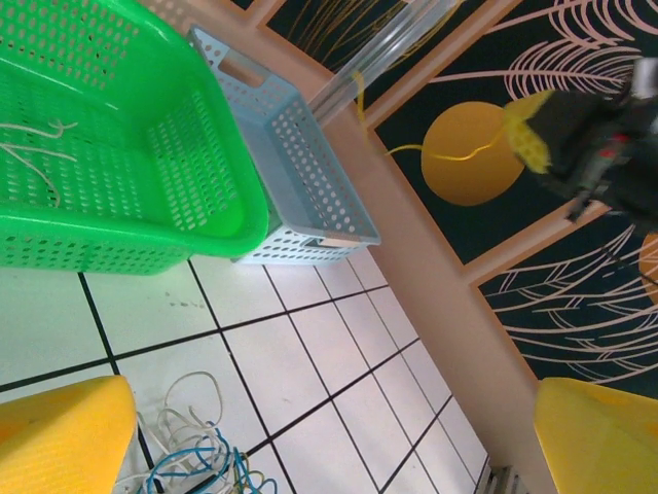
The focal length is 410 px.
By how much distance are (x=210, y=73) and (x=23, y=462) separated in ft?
1.300

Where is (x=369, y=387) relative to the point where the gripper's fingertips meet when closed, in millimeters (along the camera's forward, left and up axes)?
(387, -49, -129)

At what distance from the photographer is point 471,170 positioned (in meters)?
0.692

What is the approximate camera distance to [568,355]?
623 millimetres

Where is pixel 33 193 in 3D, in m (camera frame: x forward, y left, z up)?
(0.290, 0.211, 0.040)

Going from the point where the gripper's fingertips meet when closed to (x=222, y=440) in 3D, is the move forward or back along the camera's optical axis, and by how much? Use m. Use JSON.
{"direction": "forward", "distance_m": 0.201}

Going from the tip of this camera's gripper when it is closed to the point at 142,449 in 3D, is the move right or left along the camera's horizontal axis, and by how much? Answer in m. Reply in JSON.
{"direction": "left", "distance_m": 0.118}

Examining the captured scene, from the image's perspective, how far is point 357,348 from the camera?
1.672 ft

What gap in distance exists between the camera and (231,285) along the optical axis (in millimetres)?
401

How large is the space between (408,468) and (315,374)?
0.511 ft

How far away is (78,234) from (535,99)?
32.9 cm

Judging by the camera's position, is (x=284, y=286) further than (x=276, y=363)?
Yes

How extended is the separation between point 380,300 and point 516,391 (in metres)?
0.271

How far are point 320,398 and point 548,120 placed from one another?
318 millimetres

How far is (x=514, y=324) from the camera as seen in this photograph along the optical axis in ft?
2.164

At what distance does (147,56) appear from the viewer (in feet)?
1.250

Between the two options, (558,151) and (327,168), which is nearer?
(558,151)

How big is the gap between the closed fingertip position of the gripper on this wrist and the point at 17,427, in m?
0.060

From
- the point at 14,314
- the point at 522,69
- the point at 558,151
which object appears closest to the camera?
the point at 14,314

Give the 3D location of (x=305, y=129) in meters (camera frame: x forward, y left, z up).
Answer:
(0.615, 0.032, 0.182)

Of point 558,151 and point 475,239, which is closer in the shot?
point 558,151

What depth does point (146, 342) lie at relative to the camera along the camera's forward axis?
11.69 inches

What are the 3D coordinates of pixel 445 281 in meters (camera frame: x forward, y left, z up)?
(0.715, -0.209, -0.056)

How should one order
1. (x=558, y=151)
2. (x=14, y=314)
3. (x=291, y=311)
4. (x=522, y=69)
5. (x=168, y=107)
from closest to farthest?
(x=14, y=314), (x=558, y=151), (x=168, y=107), (x=291, y=311), (x=522, y=69)

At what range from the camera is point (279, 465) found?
32.4 centimetres

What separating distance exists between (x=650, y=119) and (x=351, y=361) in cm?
35.9

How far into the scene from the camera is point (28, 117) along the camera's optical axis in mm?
321
